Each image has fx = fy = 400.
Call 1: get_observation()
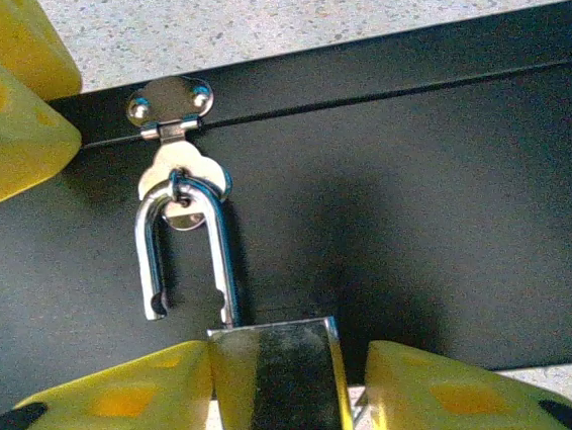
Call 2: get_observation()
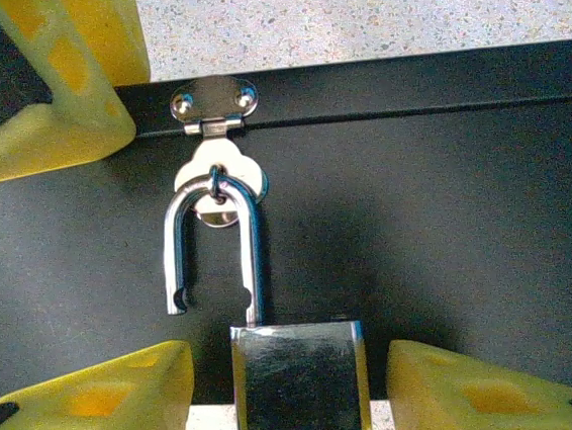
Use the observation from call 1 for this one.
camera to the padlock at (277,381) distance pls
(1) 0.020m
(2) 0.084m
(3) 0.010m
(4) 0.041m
(2)
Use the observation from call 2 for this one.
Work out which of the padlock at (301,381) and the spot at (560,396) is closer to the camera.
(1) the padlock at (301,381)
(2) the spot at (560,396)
(2)
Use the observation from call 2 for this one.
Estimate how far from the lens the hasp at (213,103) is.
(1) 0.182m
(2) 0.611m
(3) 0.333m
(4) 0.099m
(4)
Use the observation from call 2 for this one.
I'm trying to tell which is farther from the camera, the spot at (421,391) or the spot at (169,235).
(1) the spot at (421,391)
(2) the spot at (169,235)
(2)
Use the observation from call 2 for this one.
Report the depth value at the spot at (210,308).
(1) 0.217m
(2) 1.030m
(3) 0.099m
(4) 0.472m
(3)
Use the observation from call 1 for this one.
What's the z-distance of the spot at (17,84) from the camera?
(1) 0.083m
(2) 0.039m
(1)
